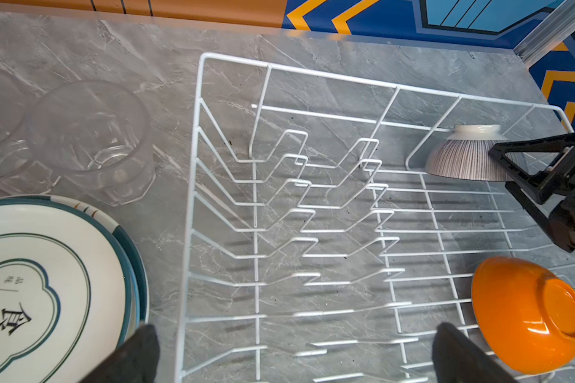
Should someone behind the camera, looking the same way, grab the small ribbed bowl at <458, 158> with their left or right hand if they want to reach across their body?
a) right
b) left
b
Pushing the small ribbed bowl at <458, 158> from its right side in the image, would it travel toward the edge or the middle of the photo?
a) the middle
b) the edge
a
